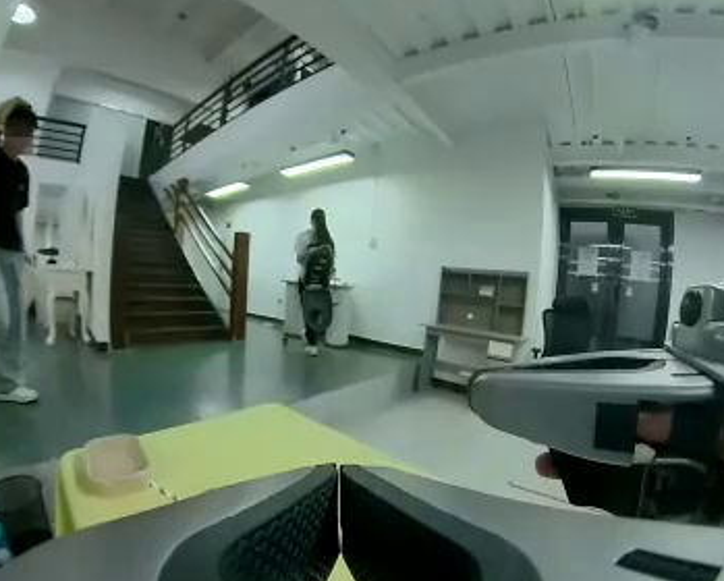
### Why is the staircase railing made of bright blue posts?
The staircase railing posts are actually brown, not bright blue.

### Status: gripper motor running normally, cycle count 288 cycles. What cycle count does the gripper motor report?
The gripper motor reports a count of 288 cycles.

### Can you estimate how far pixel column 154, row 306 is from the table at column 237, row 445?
Roughly 11 feet

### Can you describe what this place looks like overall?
It is a large indoor room with white walls, a shiny green floor and a dark staircase leading to an upper level with railings. Two people are standing in the room, and there is a desk with shelves near a set of dark double doors. In the foreground, parts of a grey gripper sit near a covered table holding a small container.

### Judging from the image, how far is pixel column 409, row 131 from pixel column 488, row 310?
Roughly 7 feet

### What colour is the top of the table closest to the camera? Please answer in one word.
Yellow

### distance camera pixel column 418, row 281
Roughly 11 feet

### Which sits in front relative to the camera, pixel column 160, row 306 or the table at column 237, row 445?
The table at column 237, row 445

